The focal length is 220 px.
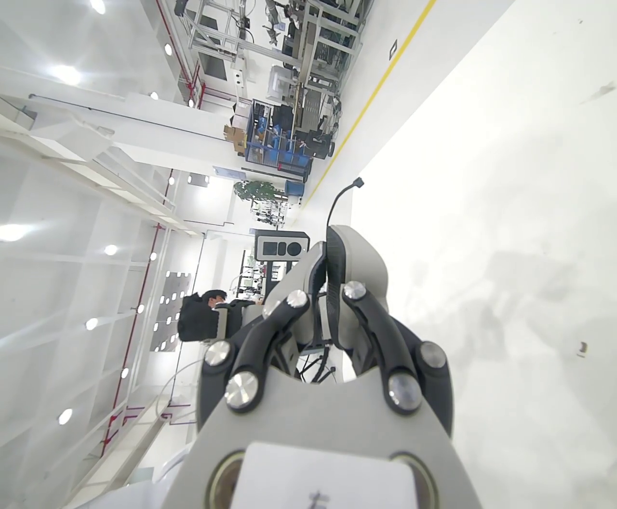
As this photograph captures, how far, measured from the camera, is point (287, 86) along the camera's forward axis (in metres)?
3.444

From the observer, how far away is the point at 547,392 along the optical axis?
0.175m

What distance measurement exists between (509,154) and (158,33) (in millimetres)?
7598

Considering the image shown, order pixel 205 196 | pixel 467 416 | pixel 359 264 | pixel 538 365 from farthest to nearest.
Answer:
pixel 205 196
pixel 467 416
pixel 538 365
pixel 359 264

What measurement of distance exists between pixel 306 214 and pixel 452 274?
13.993 feet

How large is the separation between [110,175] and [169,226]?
2.412m

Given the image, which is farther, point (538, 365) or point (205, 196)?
point (205, 196)

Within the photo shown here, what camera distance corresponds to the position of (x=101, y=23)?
3616mm

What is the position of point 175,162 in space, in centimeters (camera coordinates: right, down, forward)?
(-300.2, -150.0, 425.5)

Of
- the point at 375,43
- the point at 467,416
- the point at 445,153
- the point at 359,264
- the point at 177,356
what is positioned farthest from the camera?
the point at 177,356

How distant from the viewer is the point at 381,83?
6.919 feet

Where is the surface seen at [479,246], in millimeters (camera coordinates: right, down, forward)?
(179, 9, 251)

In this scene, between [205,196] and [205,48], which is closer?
[205,48]

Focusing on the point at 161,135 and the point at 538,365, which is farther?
the point at 161,135

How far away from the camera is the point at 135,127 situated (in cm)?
384.0

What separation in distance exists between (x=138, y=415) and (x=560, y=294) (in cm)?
781.4

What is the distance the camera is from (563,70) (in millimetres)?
199

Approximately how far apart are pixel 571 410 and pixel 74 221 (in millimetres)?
6235

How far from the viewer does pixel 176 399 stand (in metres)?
5.167

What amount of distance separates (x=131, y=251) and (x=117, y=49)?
13.705 ft

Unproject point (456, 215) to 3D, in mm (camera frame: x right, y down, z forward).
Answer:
(176, -31, 291)

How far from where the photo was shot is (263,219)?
21.013 ft

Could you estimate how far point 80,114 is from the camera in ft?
11.964
